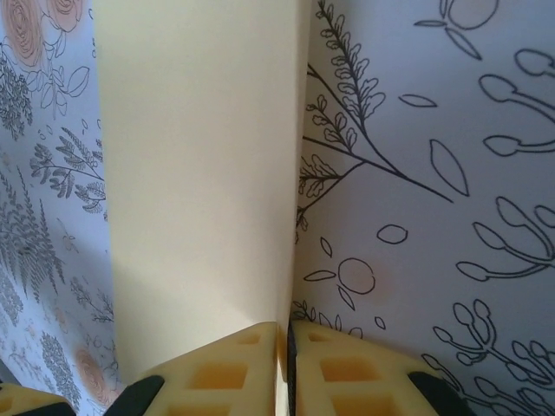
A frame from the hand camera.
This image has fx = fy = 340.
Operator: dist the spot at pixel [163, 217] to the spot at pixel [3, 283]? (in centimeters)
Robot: 25.5
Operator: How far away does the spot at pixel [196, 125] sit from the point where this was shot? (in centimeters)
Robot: 9.5
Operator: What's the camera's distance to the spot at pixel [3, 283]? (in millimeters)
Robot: 277
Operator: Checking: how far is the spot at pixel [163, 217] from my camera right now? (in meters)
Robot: 0.116
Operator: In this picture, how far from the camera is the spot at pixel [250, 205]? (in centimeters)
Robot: 9.1
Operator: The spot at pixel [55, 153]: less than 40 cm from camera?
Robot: Yes.
